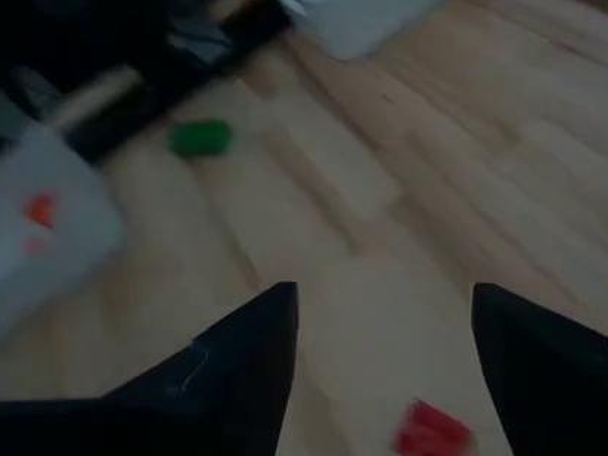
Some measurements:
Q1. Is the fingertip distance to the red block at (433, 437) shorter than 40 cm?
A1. Yes.

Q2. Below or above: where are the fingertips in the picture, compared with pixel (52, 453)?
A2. Above.

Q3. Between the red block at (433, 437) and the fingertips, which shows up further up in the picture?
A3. The fingertips.

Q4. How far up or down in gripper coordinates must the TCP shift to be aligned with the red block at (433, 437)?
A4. 14.4 cm down.

